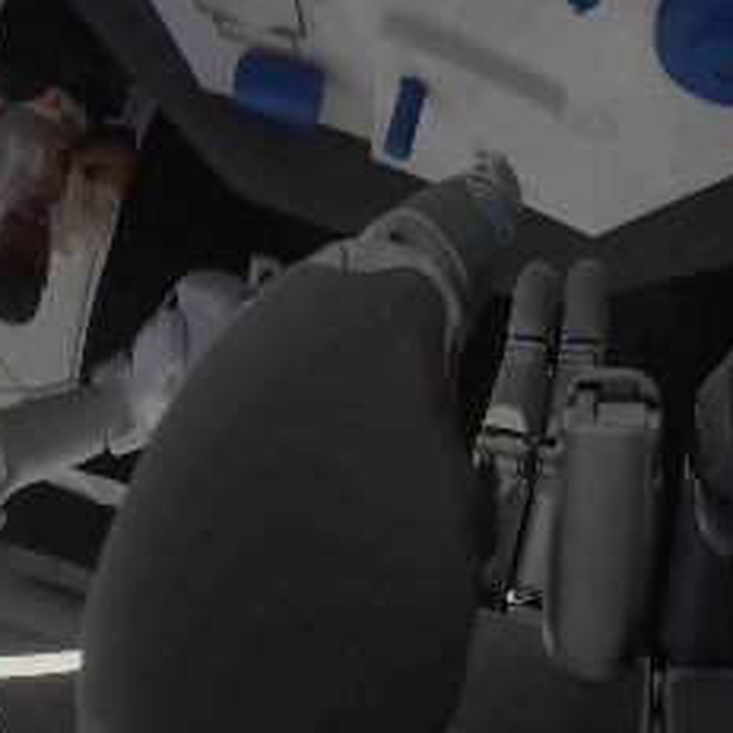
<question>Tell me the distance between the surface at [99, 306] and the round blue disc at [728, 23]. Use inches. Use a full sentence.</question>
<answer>As the crow flies, the surface at [99, 306] to the round blue disc at [728, 23] is 64.9in.</answer>
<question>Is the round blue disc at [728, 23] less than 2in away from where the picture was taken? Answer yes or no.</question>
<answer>no</answer>
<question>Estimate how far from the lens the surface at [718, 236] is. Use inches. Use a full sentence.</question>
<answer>The z-distance from the camera to the surface at [718, 236] is 10.2in.</answer>
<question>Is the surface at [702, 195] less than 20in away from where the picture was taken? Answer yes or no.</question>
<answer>yes</answer>
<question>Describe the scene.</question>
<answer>A dim view shows a grey robotic hand with jointed fingers reaching towards a pale surface. Several blue objects rest on that surface, along with a long grey strip. At the left, another pale robotic part is visible in front of a dark background.</answer>
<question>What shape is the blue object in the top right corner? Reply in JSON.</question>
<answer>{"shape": "round"}</answer>
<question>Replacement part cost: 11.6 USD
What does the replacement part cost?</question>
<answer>The replacement part costs 11.6 USD.</answer>
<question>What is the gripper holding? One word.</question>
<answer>Nothing</answer>
